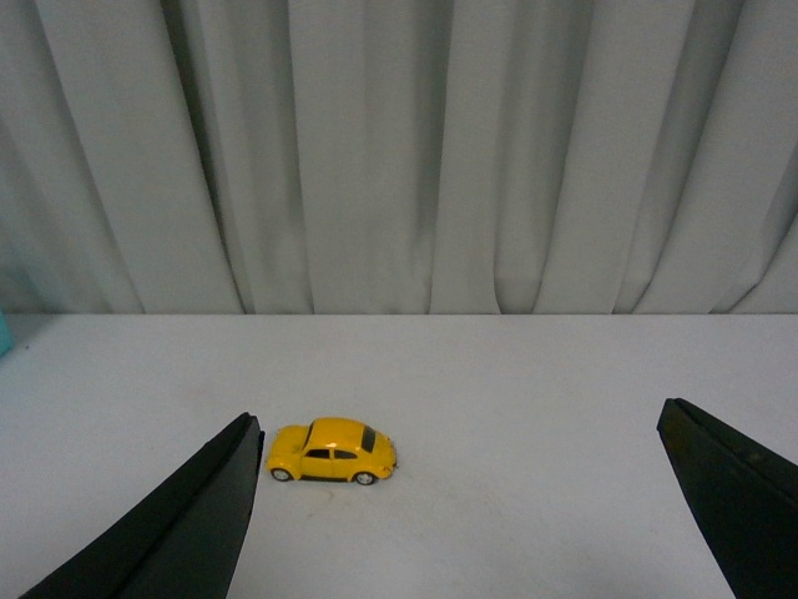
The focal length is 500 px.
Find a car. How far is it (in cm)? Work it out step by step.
Position in the image: (337, 448)
Edges: (271, 447), (396, 453)
Apparent size = √((396 - 271)² + (453 - 447)²) = 125 px
True size ≈ 10.0 cm
Depth = focal length · true size / apparent size = 500 · 10.0 / 125 = 40.0 cm
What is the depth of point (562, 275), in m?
0.54
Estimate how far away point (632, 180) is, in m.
0.47
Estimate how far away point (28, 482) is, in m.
0.40
